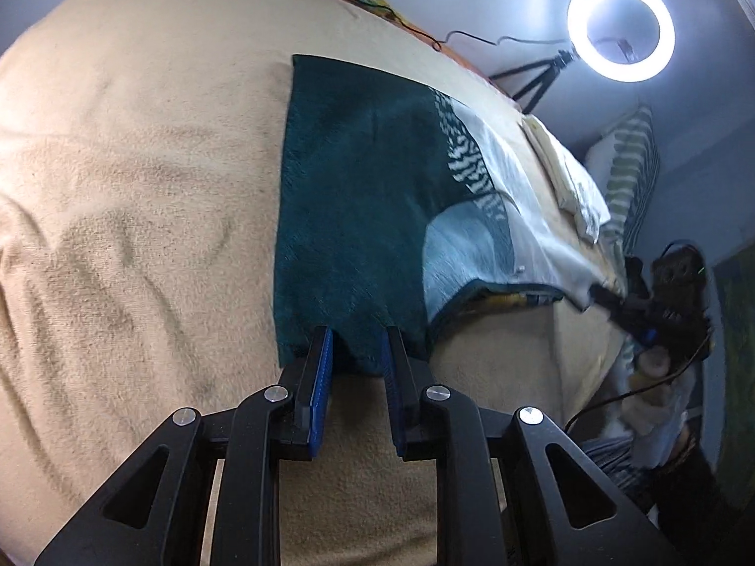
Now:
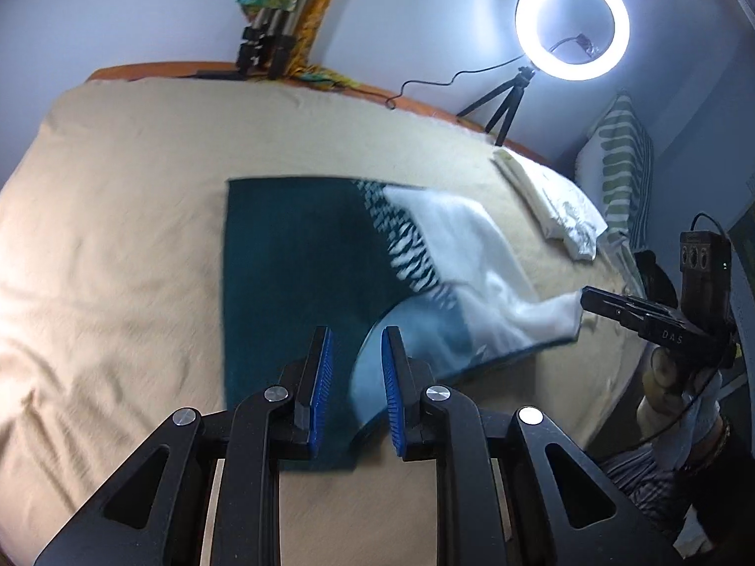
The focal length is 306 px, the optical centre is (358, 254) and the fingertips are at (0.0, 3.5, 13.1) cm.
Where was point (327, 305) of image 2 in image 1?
[391, 189]
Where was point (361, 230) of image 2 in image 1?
[426, 127]
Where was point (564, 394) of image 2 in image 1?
[569, 356]
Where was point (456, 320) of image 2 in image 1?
[503, 232]
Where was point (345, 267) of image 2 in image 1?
[409, 160]
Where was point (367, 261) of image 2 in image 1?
[429, 157]
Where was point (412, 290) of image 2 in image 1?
[469, 190]
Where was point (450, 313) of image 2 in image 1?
[497, 224]
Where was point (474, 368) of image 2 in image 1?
[512, 285]
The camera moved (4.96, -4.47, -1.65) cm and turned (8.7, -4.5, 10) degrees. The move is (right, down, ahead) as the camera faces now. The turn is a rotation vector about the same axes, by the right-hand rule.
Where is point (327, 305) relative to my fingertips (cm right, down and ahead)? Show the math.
Same point in image 1: (391, 189)
Lens distortion: small
Without the rotation = (391, 189) rotated by (-8.7, 4.5, -10) degrees = (407, 229)
Shift in x = 407 - 327 = 80 px
Pixels from centre = 407 - 358 = 49 px
Depth = (focal length × move right - pixels from centre × move ahead) / shift = (306 × 4.96 - 49 × (-1.65)) / 80 = (1517.76 - (-80.85)) / 80 = 1598.61 / 80 = 20.0 cm
Right of the camera = (x - centre x) × depth / focal length = (327 - 358) × 20.0 / 306 = -2.0 cm
Down from the camera = (y - centre y) × depth / focal length = (305 - 254) × 20.0 / 306 = 3.3 cm
From the fingertips = (right, down, depth) - fingertips = (-2.0, 3.3, 20.0) - (0.0, 3.5, 13.1) = (-2.0, -0.2, 6.9) cm
Is that point where the fingertips would close? no
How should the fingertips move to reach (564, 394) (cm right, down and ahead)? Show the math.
Same point in image 1: (569, 356)
Lens distortion: too large to triangulate
Depth by eye ≈ 23.4 cm
Right of the camera ≈ 20.9 cm
Down from the camera ≈ 14.2 cm
From the fingertips = (right, down, depth) - fingertips = (20.9, 14.2, 23.4) - (0.0, 3.5, 13.1) = (20.9, 10.7, 10.3) cm
Is that point where the fingertips would close? no
